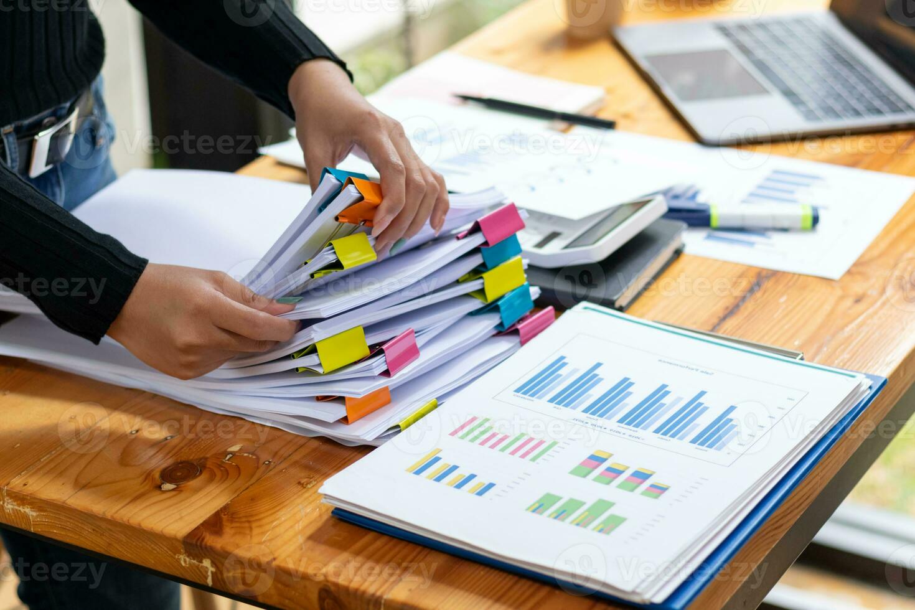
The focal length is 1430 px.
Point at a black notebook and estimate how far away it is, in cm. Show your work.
Location: (613, 270)
Edge pixels: (538, 301), (683, 243)
Apparent size = √((683 − 538)² + (301 − 243)²) = 156 px
Physical size ≈ 10.7 cm
Distance from the camera = focal length × physical size ÷ apparent size = 1430 × 10.7 ÷ 156 = 98.1 cm
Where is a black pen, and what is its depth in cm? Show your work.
Location: (539, 111)
Edge pixels: (455, 95), (616, 124)
Apparent size = √((616 − 455)² + (124 − 95)²) = 164 px
Physical size ≈ 14.2 cm
Distance from the camera = focal length × physical size ÷ apparent size = 1430 × 14.2 ÷ 164 = 123.8 cm
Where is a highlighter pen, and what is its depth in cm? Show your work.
Location: (747, 216)
Edge pixels: (664, 214), (818, 218)
Apparent size = √((818 − 664)² + (218 − 214)²) = 154 px
Physical size ≈ 11.4 cm
Distance from the camera = focal length × physical size ÷ apparent size = 1430 × 11.4 ÷ 154 = 105.9 cm
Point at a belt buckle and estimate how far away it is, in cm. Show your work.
Location: (46, 144)
Edge pixels: (28, 177), (78, 109)
Apparent size = √((78 − 28)² + (177 − 109)²) = 84 px
Physical size ≈ 5.9 cm
Distance from the camera = focal length × physical size ÷ apparent size = 1430 × 5.9 ÷ 84 = 100.4 cm
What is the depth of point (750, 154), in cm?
118.2
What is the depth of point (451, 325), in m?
0.91
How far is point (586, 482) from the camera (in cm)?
78.3
